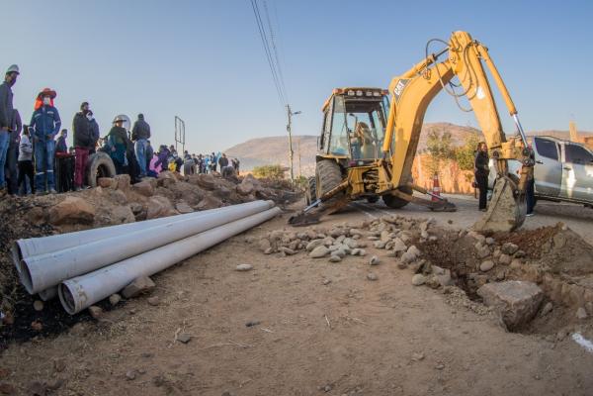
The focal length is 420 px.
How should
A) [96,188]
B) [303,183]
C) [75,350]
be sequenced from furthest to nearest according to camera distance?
1. [303,183]
2. [96,188]
3. [75,350]

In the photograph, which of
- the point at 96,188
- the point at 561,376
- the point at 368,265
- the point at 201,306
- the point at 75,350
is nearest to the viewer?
the point at 561,376

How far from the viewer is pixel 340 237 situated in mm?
5570

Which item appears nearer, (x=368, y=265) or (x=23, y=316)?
(x=23, y=316)

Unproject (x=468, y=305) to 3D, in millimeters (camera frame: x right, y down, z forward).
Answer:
(1431, 890, 3451)

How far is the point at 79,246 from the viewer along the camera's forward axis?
3.67 meters

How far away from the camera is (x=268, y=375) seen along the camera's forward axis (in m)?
2.71

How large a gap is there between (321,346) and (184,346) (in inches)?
40.3

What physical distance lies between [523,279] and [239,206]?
191 inches

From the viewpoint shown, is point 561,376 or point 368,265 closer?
point 561,376

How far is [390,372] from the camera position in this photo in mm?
2639

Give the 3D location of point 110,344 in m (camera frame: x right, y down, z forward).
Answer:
(-1.38, 1.08, 3.09)

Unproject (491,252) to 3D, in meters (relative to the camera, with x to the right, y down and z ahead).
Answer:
(2.18, 0.61, 4.64)

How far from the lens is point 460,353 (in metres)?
2.78

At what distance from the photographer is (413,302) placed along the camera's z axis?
359cm

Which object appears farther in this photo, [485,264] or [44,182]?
[44,182]

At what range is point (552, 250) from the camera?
4.41 metres

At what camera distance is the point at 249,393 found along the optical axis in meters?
2.55

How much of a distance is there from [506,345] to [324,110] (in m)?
7.83

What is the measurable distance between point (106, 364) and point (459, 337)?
2.47 m

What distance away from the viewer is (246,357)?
2.92 meters

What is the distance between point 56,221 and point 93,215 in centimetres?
49

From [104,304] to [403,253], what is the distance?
9.76 feet
